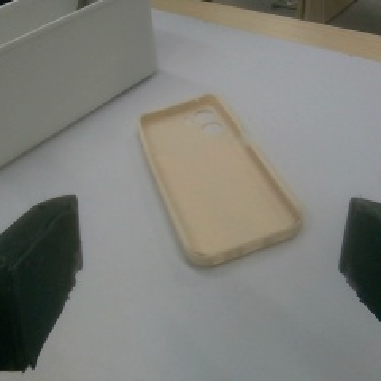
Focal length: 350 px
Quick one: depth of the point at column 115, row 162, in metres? ~0.292 m.
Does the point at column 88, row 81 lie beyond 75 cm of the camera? No.
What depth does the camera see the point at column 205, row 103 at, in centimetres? ~33.0 cm.
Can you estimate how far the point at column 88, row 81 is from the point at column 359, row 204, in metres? ~0.288 m.
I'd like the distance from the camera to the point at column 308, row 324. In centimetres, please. ~18.7 cm.
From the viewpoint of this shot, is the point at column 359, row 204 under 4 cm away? No.
